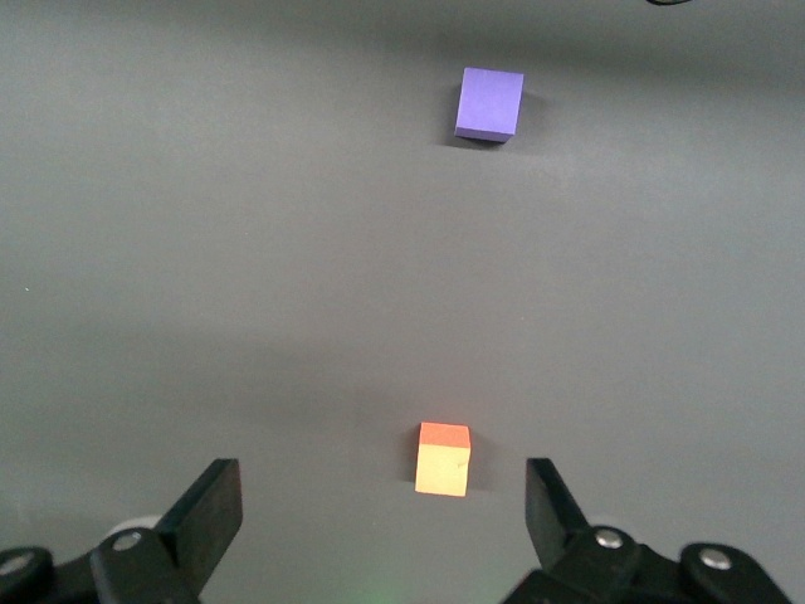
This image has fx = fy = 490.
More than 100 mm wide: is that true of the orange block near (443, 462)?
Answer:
No
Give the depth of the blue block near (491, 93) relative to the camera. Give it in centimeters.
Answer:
Its depth is about 50.1 cm.
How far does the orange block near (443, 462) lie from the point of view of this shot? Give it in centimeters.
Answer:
It's about 57.2 cm away.
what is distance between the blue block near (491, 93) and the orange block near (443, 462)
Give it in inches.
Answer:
approx 16.2 in
